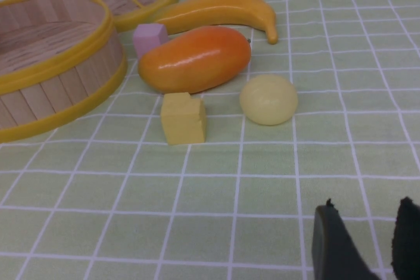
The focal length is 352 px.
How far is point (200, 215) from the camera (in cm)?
27.0
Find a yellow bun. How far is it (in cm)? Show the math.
Position in the image: (268, 99)
Opposite edges: (239, 99), (298, 99)
Size in pixels = 298 − 239 = 59 px
Actual size ≈ 5.4 cm
Distance from the camera = focal length × actual size / size in pixels = 352 × 5.4 / 59 = 32.2 cm
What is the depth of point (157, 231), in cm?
26.4
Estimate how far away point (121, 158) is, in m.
0.326
